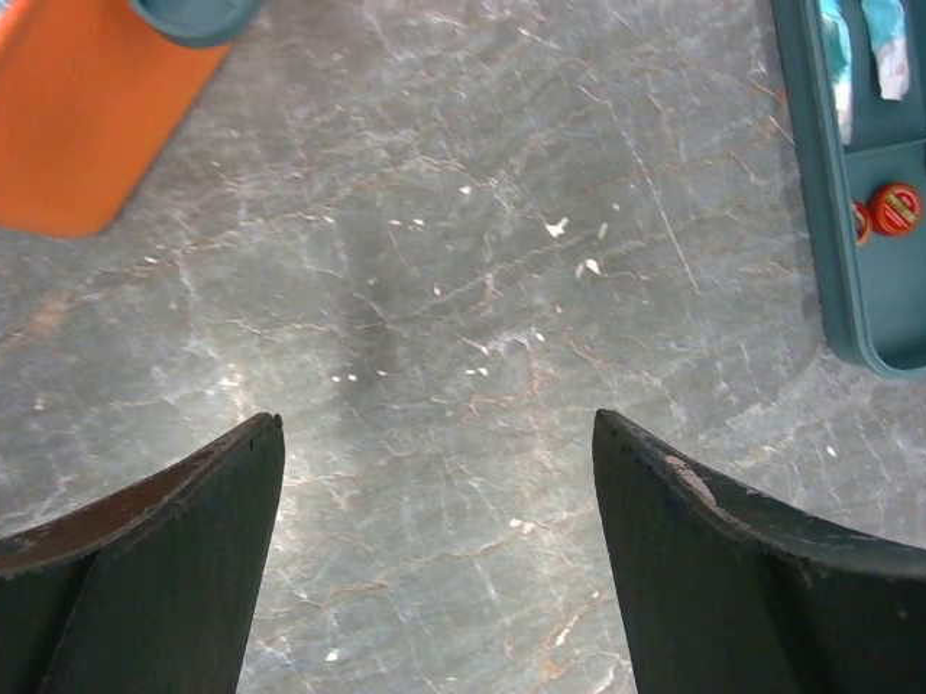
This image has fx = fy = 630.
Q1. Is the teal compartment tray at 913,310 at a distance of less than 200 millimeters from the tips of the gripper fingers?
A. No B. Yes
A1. A

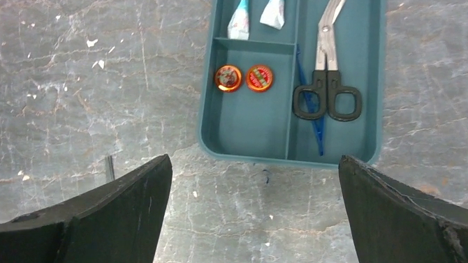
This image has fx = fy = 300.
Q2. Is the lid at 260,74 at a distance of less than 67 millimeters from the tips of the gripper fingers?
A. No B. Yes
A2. A

